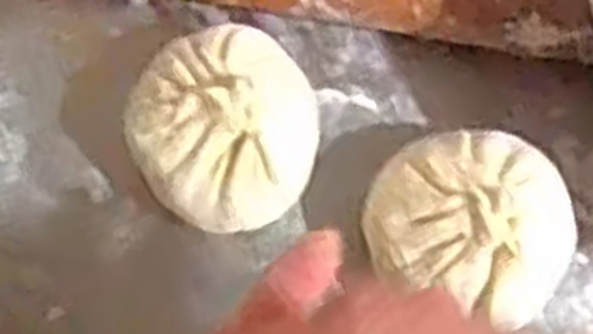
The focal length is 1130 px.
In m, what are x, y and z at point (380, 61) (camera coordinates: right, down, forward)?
(0.031, -0.039, 0.432)

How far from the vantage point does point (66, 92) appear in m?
0.422

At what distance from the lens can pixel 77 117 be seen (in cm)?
42.0

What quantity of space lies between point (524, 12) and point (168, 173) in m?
0.141

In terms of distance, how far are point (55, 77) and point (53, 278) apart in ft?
0.251

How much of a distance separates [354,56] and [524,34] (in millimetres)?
63

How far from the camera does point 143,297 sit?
40.7cm

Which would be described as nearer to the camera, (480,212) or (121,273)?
(480,212)

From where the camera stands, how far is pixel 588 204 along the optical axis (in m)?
0.422

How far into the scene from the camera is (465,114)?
1.405 feet

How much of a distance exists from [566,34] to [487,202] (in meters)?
0.082

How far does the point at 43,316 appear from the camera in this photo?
402mm

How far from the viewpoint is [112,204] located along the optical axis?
0.413 metres

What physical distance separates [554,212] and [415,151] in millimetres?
51

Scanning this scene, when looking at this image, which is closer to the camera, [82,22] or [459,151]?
[459,151]

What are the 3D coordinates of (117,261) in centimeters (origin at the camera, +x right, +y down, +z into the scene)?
(-6.5, 3.5, 40.8)

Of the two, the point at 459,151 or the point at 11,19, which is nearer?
the point at 459,151

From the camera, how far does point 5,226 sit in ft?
1.339

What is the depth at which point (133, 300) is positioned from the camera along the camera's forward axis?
406 mm

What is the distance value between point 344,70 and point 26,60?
4.74 inches

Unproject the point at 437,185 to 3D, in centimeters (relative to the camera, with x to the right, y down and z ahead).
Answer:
(4.7, 0.6, 37.8)
